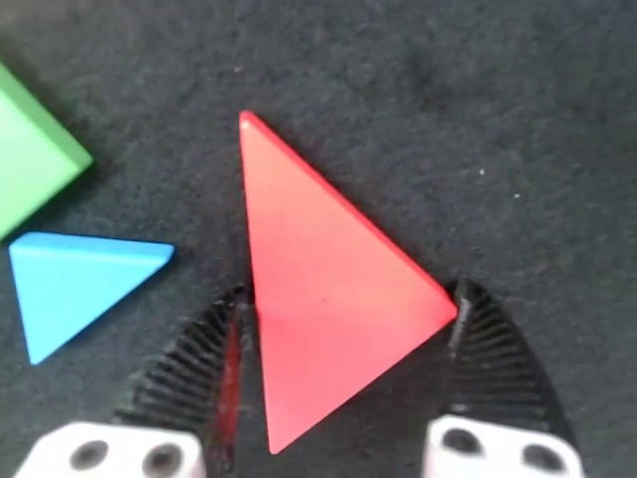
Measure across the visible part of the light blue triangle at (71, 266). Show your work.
Real size ≈ 2.3 cm
Edge pixels: (46, 233), (106, 310)
Size in the image = sqrt((106 - 46)^2 + (310 - 233)^2) = 98 px
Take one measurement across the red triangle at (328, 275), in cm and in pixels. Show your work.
Real size ≈ 4.0 cm
Edge pixels: (254, 283), (418, 267)
Size in the image = sqrt((418 - 254)^2 + (283 - 267)^2) = 165 px
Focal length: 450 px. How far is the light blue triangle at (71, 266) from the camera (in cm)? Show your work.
Distance from the camera = focal length * real size / size in the image = 450 * 2.3 / 98 = 10.6 cm
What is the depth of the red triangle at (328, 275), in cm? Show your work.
Distance from the camera = focal length * real size / size in the image = 450 * 4.0 / 165 = 10.9 cm
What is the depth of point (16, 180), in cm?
9.3
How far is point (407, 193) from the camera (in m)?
0.11
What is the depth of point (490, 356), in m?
0.09
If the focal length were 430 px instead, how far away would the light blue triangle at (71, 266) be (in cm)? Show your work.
Distance from the camera = focal length * real size / size in the image = 430 * 2.3 / 98 = 10.1 cm
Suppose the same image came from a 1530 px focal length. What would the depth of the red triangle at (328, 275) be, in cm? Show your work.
Distance from the camera = focal length * real size / size in the image = 1530 * 4.0 / 165 = 37.1 cm
